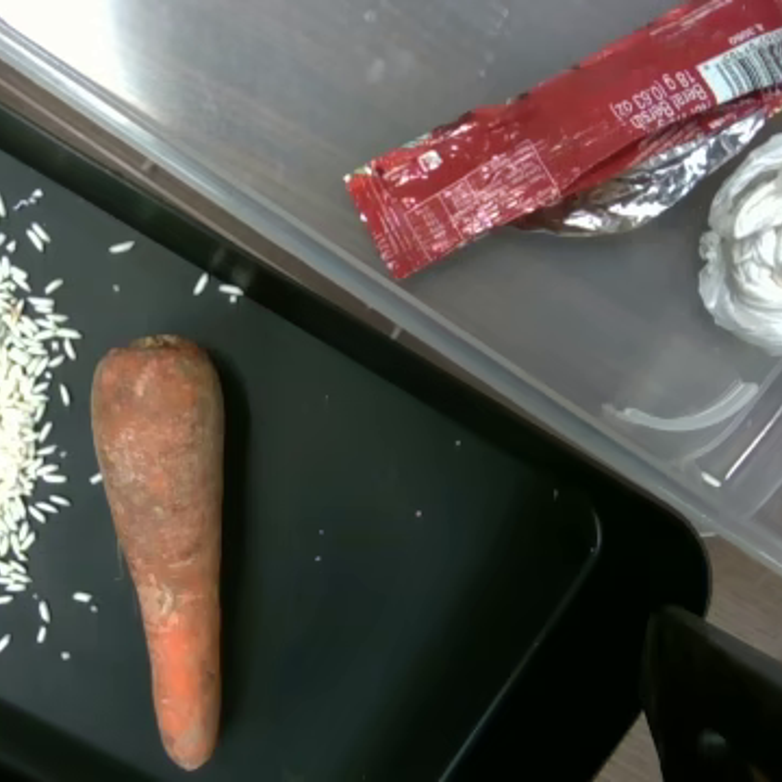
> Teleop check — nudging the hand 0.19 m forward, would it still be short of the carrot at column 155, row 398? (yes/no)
No.
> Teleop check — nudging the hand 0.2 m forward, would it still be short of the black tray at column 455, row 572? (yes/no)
No.
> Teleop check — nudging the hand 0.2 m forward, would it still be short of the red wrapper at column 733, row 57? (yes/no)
No.
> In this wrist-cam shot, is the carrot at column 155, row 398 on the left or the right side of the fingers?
left
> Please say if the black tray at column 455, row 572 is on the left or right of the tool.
right
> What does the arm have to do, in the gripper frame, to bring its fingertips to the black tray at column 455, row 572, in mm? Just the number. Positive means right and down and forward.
47, 72, 99
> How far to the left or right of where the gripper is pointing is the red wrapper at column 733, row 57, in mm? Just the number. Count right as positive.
106
